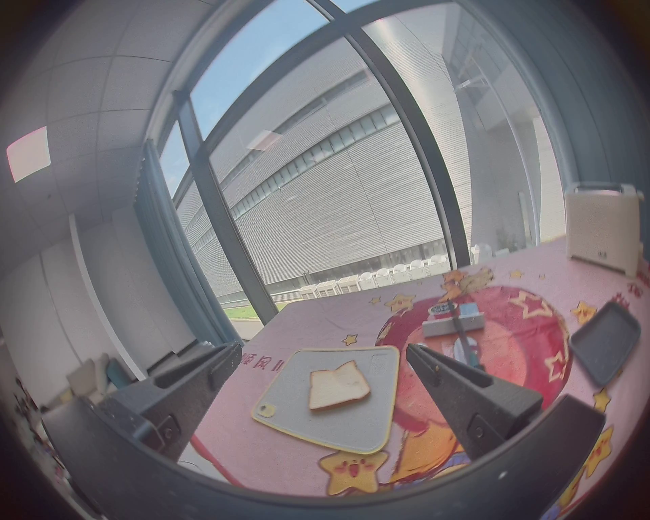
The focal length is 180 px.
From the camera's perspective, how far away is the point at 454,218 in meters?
0.605

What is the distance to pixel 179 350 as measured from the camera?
88.61 inches

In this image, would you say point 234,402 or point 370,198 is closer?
point 234,402

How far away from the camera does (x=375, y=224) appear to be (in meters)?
0.929

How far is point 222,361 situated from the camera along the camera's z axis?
7.3 centimetres

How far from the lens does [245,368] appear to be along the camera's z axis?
0.417 metres

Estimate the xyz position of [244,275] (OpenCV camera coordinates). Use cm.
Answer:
(-66.4, 12.4, 138.6)

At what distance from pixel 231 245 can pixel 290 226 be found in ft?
1.857

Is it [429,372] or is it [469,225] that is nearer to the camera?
[429,372]

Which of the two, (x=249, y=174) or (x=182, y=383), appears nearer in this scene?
(x=182, y=383)

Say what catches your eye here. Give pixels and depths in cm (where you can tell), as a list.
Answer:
- dark plate [604, 343]
- bread [339, 385]: 25.8 cm
- white toaster [602, 226]
- board [298, 398]: 27.0 cm

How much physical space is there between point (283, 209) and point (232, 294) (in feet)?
4.149

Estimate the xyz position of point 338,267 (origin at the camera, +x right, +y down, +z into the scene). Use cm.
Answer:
(8.9, 4.9, 114.3)

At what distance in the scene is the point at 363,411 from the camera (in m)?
0.209

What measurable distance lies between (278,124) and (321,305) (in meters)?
1.063

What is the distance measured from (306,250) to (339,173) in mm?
539

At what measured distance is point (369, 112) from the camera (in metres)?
0.697

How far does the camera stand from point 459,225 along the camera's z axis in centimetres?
60.2
